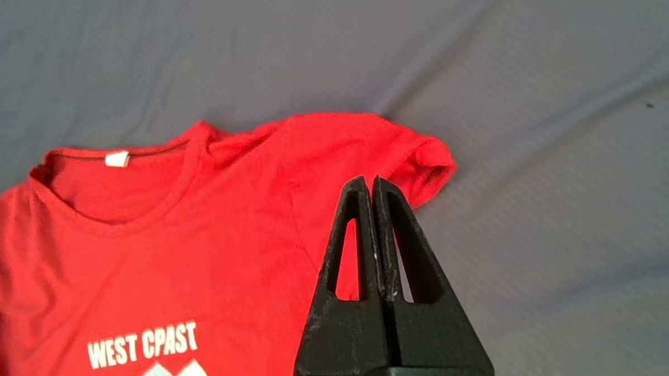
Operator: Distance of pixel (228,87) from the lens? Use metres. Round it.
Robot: It's roughly 0.39 metres from the lens.
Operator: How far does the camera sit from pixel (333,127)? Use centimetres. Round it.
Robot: 34 centimetres from the camera.
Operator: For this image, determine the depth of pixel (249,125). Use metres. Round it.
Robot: Looks like 0.38 metres.
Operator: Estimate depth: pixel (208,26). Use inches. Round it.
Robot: Maybe 16 inches.
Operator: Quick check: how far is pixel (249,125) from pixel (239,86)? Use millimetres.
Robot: About 44 millimetres.
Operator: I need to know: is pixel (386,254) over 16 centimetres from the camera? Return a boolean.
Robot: False
